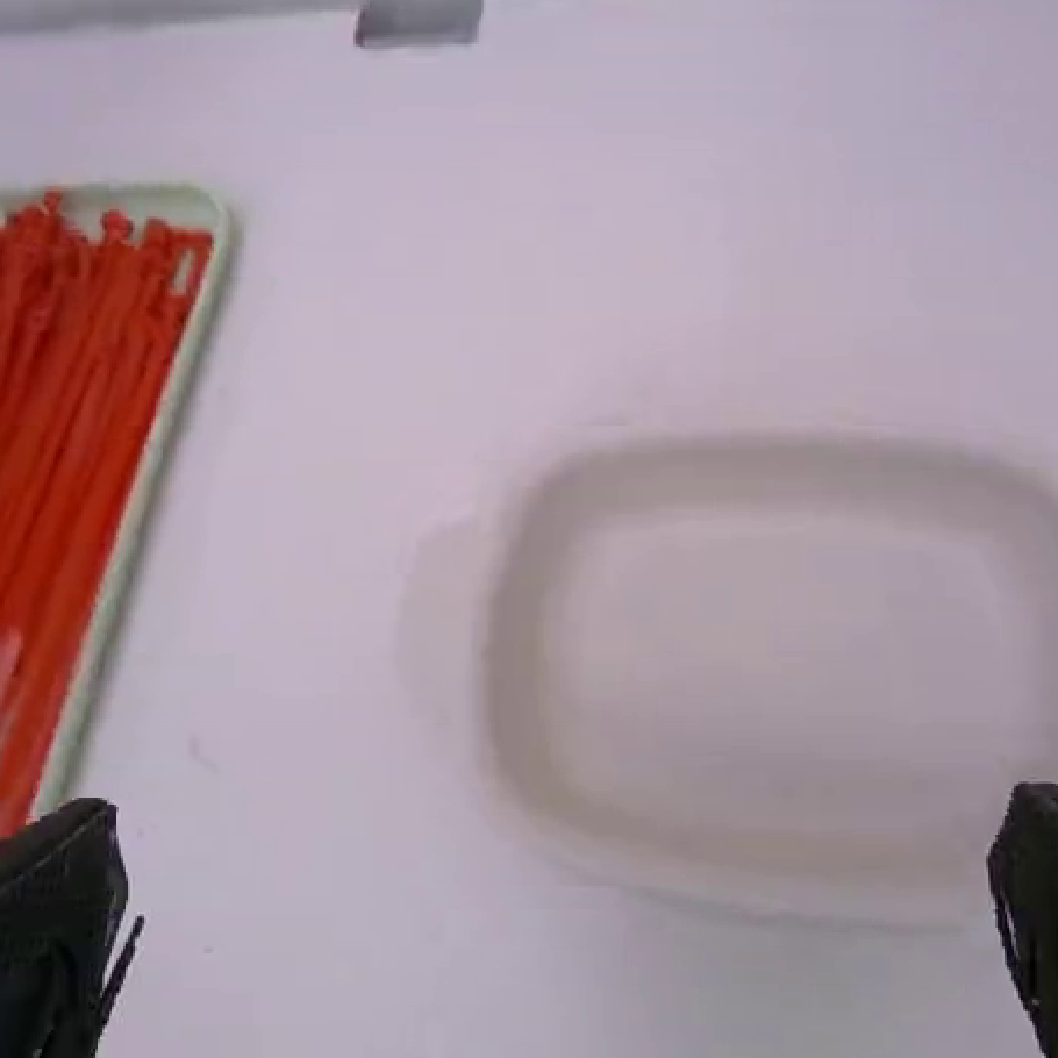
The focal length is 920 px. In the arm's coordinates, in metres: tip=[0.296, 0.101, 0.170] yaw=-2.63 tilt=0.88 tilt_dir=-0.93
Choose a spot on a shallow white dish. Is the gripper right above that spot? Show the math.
Shallow white dish: pixel (780, 668)
Going straight down, the gripper lands at: (665, 886)
Gap right in the picture ≈ 0.039 m
Gap up in the picture ≈ 0.068 m
Picture right, in the arm's axes = (cos(yaw), sin(yaw)) = (cos(-2.63), sin(-2.63)) = (-0.872, -0.490)
Picture up, in the arm's axes = (-sin(yaw), cos(yaw)) = (0.490, -0.872)
Move = gap right · picture right + gap up · picture up = 0.039 · (-0.872, -0.490) + 0.068 · (0.490, -0.872) = (-0.001, -0.078) m
Goal = tip + move = (0.296, 0.101) + (-0.001, -0.078) = (0.295, 0.023) m
Distance to move = √((-0.001)² + (-0.078)²) = 0.078 m
Lined up (within 0.02 m)? 0.078 ≥ 0.02, so no
